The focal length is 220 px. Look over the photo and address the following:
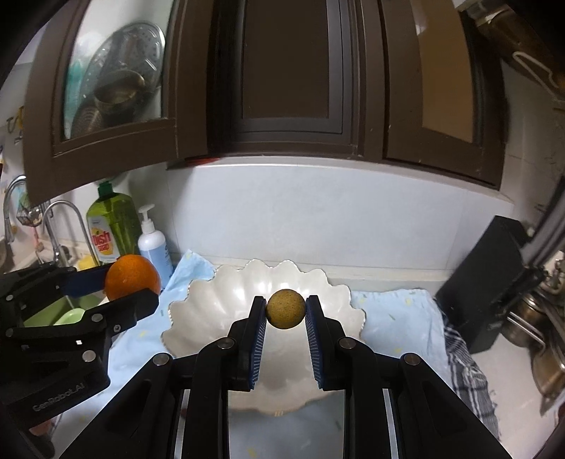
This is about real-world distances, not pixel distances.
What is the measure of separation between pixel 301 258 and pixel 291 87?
1.251 feet

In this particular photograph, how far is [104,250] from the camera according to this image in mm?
322

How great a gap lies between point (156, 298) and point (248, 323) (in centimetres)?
7.0

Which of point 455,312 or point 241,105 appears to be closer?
point 455,312

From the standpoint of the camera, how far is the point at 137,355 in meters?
0.260

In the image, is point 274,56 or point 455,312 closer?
point 455,312

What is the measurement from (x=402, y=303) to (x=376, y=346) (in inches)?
4.39

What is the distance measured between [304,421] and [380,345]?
17.3cm

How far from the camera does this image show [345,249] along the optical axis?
39.6 centimetres

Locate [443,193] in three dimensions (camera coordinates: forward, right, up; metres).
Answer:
(0.317, 0.291, 0.092)

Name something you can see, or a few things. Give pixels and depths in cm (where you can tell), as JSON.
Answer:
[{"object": "cabinet glass", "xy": [117, 74]}, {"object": "white bowl", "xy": [226, 300], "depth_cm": 37.2}, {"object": "pale wall", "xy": [318, 212], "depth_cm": 36.9}]

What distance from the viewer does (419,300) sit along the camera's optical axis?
345 millimetres

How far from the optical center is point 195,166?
0.353 meters

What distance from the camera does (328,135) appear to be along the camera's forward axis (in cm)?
43.7

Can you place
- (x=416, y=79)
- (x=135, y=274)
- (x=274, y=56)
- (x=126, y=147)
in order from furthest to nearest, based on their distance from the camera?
(x=274, y=56)
(x=416, y=79)
(x=126, y=147)
(x=135, y=274)

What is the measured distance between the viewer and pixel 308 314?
0.106m

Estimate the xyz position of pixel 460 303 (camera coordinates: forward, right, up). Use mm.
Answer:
(294, 323, -111)

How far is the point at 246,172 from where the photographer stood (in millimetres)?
349
